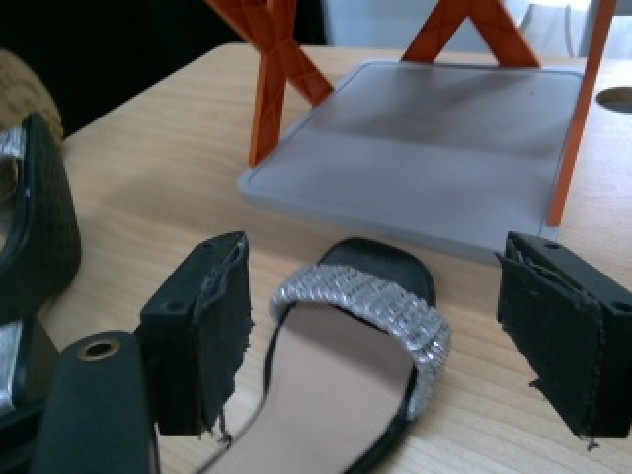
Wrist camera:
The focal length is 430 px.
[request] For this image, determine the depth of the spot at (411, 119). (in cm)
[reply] The spot at (411, 119) sits about 38.2 centimetres away.
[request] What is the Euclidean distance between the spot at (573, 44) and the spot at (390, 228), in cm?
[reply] roughly 189.1 centimetres
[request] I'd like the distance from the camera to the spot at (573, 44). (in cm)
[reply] The spot at (573, 44) sits about 168.4 centimetres away.
